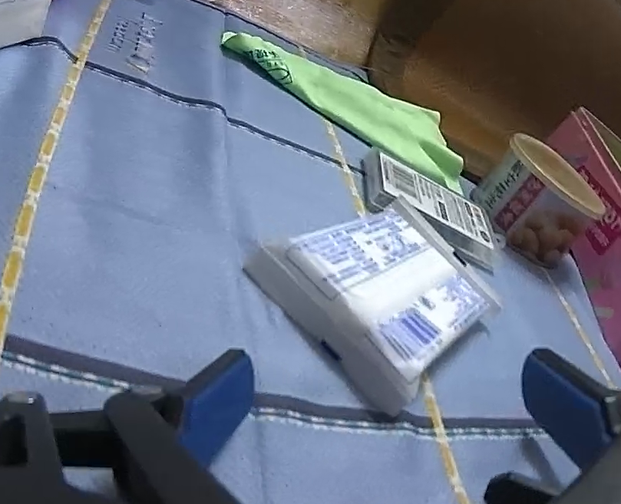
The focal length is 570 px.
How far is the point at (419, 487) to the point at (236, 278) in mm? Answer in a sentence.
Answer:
In the real scene, the point at (419, 487) and the point at (236, 278) are separated by 97 mm, point to point.
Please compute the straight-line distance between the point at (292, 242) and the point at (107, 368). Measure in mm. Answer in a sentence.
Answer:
The distance separating the point at (292, 242) and the point at (107, 368) is roughly 88 mm.
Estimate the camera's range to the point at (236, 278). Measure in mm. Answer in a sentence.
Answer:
Looking through the camera, the point at (236, 278) is about 207 mm away.
